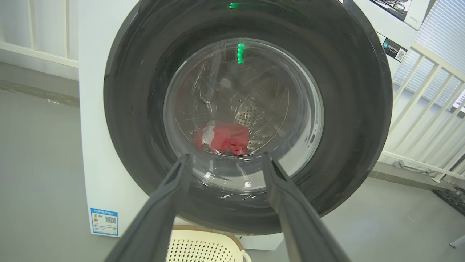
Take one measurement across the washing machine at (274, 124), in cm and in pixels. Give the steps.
Physical size ≈ 53.9 cm
Edge pixels: (81, 124), (389, 124)
Apparent size = 389 - 81 = 308 px
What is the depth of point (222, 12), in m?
0.245
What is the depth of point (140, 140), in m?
0.320
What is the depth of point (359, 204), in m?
1.014
